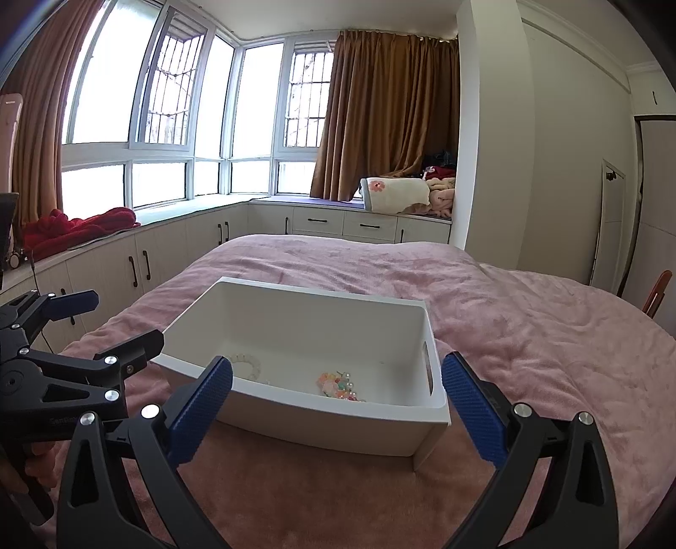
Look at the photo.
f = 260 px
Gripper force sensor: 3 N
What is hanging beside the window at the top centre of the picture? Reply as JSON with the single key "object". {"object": "brown curtain"}
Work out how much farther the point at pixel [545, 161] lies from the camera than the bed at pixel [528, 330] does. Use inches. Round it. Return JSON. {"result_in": 30}
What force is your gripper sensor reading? My gripper force sensor reads 3 N.
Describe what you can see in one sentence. A white open bin holding a couple of beaded trinkets sits on a pink-covered bed in a bright room, with black and blue gripper jaws in the foreground.
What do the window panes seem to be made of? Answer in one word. Glass
